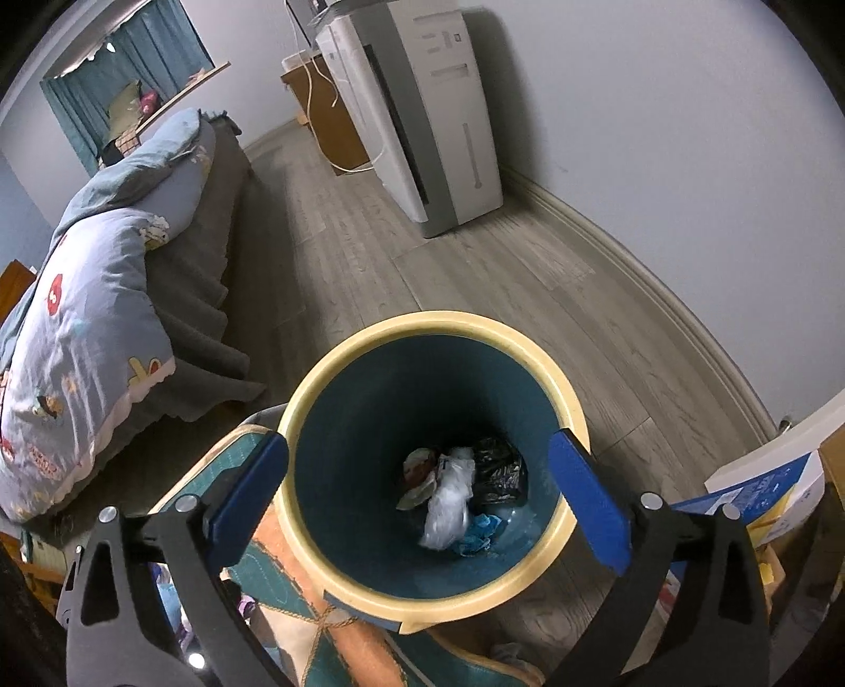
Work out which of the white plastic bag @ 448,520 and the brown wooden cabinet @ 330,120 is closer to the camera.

The white plastic bag.

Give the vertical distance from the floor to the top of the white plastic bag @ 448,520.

92 millimeters.

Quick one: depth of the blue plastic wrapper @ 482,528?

382 millimeters.

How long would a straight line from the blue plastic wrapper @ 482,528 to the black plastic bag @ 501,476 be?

76 millimeters.

